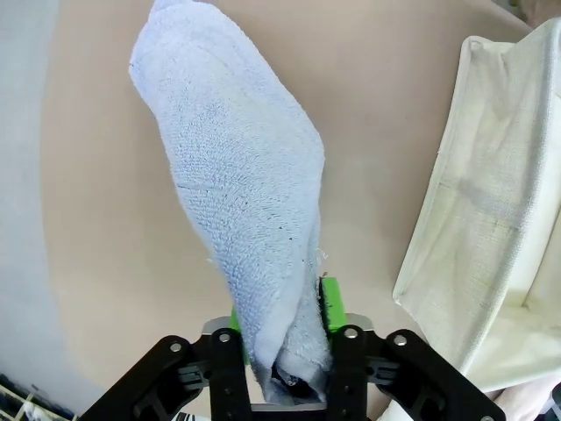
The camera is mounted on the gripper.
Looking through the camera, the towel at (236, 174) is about 5.1 in away.
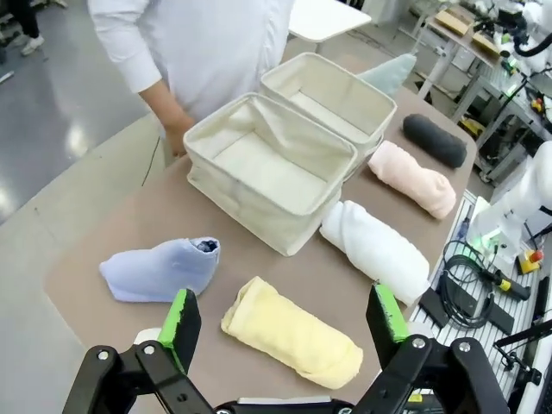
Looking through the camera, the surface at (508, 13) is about 20.9 in away.
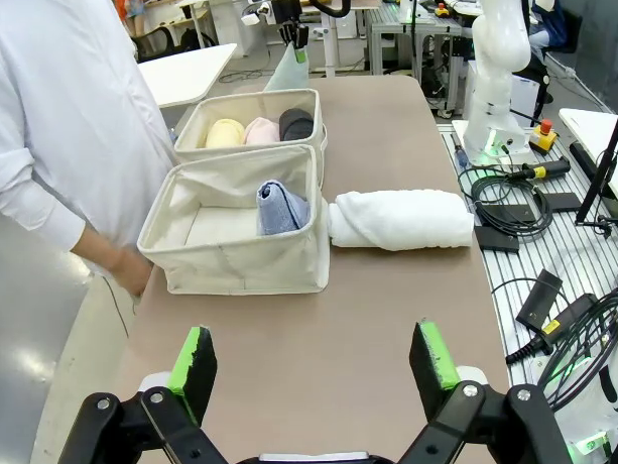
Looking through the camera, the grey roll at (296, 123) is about 29.8 in away.
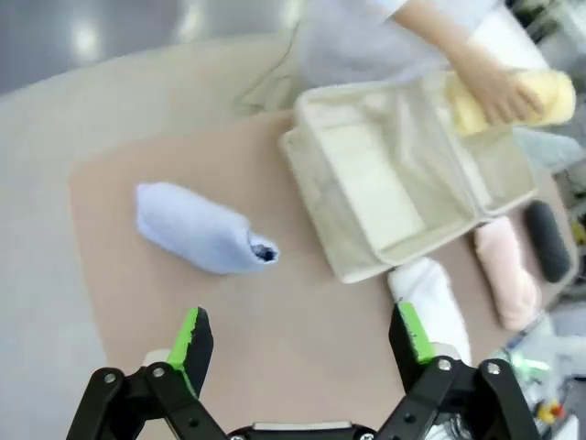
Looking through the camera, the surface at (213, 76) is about 62.7 in away.
